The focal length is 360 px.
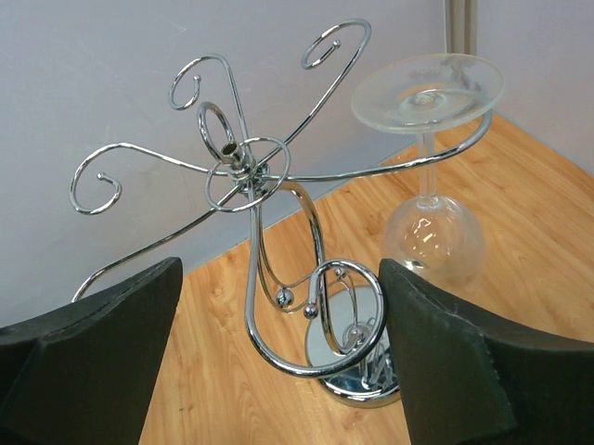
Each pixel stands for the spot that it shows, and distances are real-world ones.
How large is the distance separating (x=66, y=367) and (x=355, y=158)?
617 mm

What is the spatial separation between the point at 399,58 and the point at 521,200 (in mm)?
274

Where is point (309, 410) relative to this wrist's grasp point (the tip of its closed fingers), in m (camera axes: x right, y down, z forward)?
(0.025, 0.208, 0.280)

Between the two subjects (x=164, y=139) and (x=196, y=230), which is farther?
(x=196, y=230)

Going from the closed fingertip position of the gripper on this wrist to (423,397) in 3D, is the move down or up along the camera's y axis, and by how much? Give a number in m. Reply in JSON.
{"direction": "down", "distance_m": 0.029}

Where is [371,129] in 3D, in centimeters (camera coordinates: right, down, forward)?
(13.4, -15.7, 62.4)

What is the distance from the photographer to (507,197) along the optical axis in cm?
49.7

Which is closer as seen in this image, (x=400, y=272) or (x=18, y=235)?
(x=400, y=272)

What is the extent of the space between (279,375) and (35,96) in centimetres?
44.5

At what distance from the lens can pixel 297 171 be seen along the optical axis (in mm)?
624

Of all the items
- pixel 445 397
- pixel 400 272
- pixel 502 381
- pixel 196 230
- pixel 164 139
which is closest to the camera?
pixel 502 381

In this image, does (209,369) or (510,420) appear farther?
(209,369)

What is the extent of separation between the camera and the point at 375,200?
0.57 meters

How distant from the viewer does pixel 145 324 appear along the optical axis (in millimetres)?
112

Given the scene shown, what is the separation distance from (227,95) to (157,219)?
0.23 m

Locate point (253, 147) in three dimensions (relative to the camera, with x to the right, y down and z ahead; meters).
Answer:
(-0.063, -0.112, 0.561)

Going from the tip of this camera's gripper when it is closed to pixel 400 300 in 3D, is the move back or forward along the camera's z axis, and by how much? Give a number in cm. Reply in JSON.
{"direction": "back", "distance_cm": 3.0}

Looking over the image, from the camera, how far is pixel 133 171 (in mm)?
515

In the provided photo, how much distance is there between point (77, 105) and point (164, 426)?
0.43 metres

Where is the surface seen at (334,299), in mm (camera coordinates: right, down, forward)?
(53, 105, 476)

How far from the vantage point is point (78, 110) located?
1.430 feet

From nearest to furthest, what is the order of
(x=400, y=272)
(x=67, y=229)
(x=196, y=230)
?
(x=400, y=272), (x=67, y=229), (x=196, y=230)

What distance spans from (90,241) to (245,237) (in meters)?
0.25

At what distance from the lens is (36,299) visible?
607mm

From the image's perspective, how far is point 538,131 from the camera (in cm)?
52.4

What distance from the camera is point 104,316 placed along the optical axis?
8.8cm

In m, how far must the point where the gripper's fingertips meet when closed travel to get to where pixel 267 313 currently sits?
0.40
